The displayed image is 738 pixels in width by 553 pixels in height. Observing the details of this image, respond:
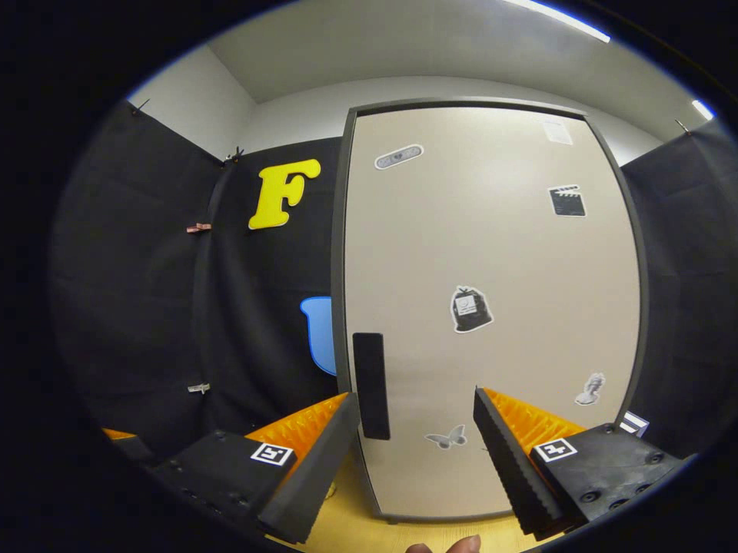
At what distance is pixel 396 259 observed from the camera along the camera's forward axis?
0.250 meters

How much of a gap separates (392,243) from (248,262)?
0.739 m

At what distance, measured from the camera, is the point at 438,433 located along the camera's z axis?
0.214 metres

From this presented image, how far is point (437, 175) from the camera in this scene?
0.248 metres

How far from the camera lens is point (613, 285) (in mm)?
171

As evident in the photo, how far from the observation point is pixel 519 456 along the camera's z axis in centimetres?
5.4

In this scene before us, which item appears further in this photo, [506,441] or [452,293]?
[452,293]

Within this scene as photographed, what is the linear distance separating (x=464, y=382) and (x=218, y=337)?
0.858 metres

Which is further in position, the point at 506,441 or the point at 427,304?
the point at 427,304

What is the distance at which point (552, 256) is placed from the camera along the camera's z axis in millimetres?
201

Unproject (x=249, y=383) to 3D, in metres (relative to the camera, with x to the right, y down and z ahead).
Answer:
(-0.454, 0.429, 0.747)

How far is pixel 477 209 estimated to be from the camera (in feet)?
0.756

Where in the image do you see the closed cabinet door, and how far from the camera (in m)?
(502,306), 0.213 m

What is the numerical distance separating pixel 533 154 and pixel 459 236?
161mm

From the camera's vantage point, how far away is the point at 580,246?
7.49 inches

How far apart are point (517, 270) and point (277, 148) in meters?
1.104

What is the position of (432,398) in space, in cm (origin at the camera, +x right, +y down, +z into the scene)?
(6.1, 14.5, 22.2)

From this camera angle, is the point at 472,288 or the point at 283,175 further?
the point at 283,175
